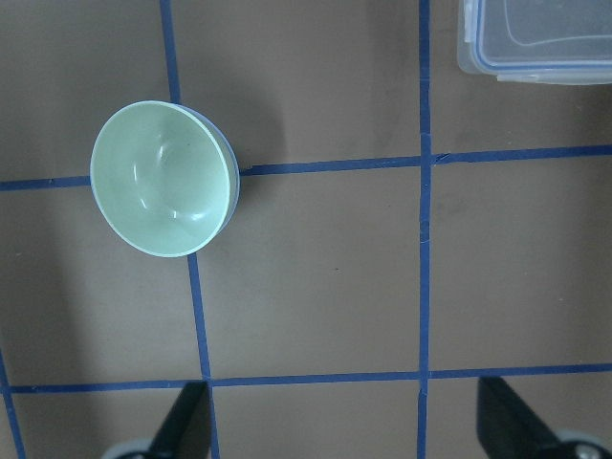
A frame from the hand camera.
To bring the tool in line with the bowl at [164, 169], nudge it left.
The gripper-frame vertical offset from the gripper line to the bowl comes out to 8.5 centimeters up.
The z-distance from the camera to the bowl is 44.8 centimeters.
